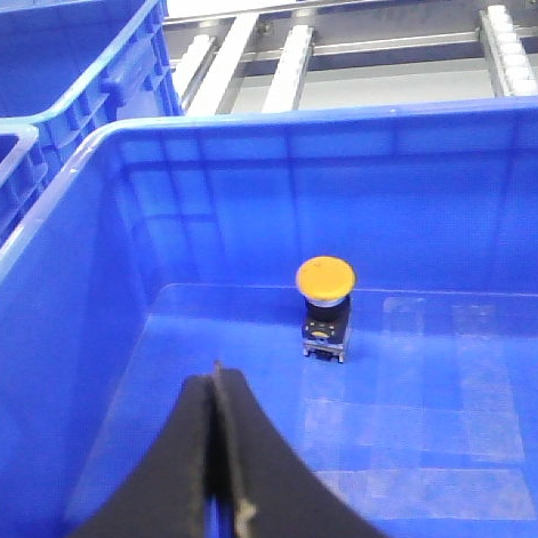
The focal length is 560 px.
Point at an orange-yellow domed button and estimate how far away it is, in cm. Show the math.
Location: (324, 279)
Edges: (296, 278), (355, 278)
Apparent span = 355 - 296 = 59 px
Actual span ≈ 3.7 cm
Distance from the camera = focal length × actual span / apparent span = 560 × 3.7 / 59 = 35.1 cm
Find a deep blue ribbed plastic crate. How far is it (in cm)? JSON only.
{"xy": [146, 271], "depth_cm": 45.7}
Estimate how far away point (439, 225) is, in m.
0.385
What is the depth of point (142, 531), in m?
0.065
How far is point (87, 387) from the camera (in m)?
0.372
